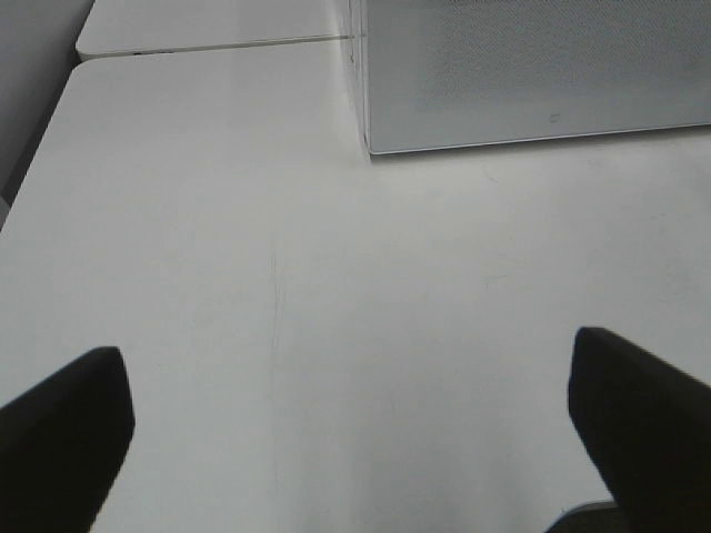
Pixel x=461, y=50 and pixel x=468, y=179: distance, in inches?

4.8

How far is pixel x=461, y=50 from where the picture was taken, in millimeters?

449

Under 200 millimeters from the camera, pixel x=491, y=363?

no

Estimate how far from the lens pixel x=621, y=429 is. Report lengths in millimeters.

103

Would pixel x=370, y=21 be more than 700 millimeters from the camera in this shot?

no

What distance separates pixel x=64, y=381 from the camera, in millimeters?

100

